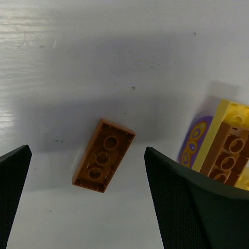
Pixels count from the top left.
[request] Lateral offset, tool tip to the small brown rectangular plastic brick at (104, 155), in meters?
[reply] Right: 0.014m
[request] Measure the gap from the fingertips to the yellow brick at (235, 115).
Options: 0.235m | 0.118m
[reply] 0.118m
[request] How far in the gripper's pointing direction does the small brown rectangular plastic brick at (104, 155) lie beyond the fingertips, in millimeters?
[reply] 11mm
